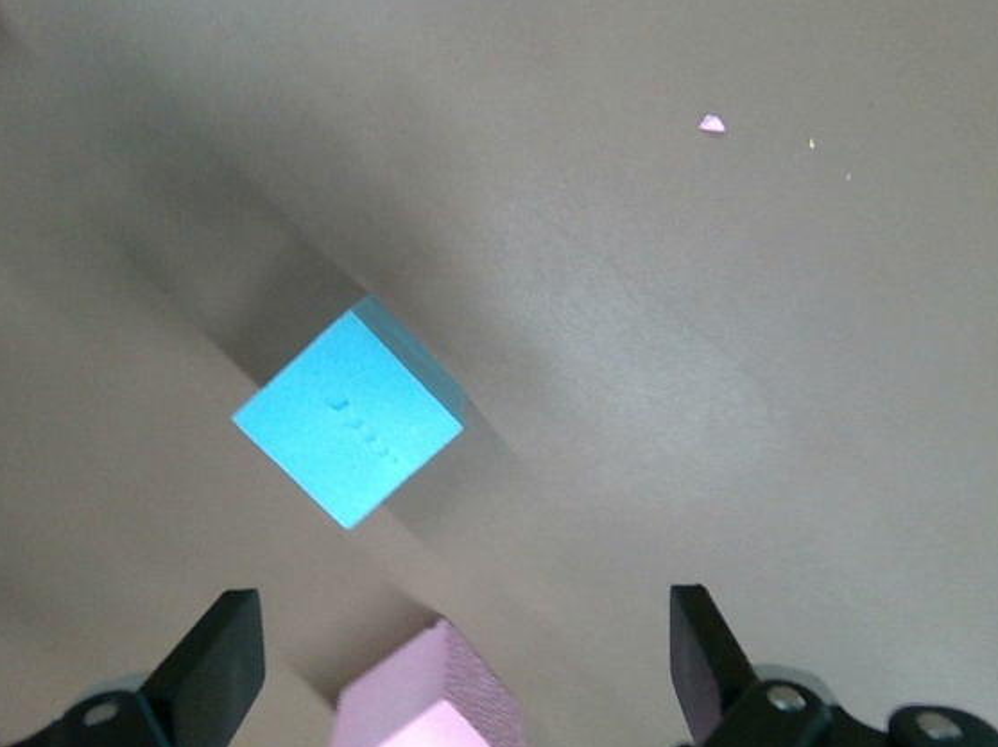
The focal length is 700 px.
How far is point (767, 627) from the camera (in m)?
0.344
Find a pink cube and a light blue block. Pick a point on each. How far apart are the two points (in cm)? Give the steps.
Pink cube: at (430, 708), depth ~ 27.4 cm
Light blue block: at (362, 407), depth ~ 24.9 cm
Gap across the image ~ 12.4 cm
Depth gap = 27.4 - 24.9 = 2.5 cm
Total distance = sqrt(gap across the image**2 + depth gap**2) = sqrt(12.4**2 + 2.5**2) = 12.6 cm
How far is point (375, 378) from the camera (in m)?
0.248
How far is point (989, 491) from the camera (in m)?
0.341
